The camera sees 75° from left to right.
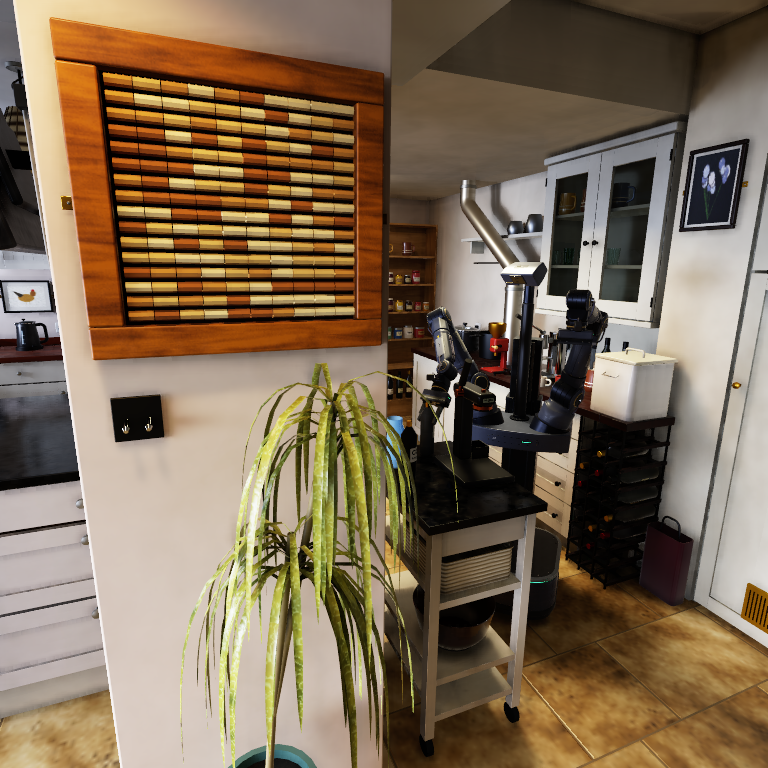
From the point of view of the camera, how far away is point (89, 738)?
66.40 inches

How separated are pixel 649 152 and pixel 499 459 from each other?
76.19 inches

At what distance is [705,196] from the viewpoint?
2187 mm

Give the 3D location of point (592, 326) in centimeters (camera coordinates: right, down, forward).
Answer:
(80.1, -22.1, 190.0)

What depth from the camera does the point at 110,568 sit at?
99.0 cm

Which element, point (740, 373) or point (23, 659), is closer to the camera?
point (23, 659)

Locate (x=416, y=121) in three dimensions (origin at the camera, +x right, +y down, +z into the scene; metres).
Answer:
(0.156, -1.264, 2.382)

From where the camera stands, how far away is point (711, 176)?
7.075 feet

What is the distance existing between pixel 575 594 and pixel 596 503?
482 mm

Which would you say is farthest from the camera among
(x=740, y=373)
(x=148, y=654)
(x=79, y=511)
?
(x=740, y=373)

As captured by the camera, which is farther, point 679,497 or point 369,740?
point 679,497

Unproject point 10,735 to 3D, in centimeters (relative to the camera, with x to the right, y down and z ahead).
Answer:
(-127.9, 120.4, 169.4)

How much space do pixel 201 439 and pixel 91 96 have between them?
2.023ft

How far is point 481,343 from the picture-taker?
390.7cm

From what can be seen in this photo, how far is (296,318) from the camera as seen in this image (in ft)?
3.319

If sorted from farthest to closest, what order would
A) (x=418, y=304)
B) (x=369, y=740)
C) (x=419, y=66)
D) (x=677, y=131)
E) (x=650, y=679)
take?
(x=418, y=304) > (x=677, y=131) > (x=650, y=679) > (x=419, y=66) > (x=369, y=740)

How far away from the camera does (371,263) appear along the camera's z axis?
1.021 m

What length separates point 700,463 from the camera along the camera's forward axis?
7.597 feet

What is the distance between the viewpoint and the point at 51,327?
4164mm

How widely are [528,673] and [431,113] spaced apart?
243.4cm

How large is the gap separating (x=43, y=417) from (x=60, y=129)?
1753 millimetres

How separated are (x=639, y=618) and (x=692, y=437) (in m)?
0.881

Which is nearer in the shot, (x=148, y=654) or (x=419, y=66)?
(x=148, y=654)
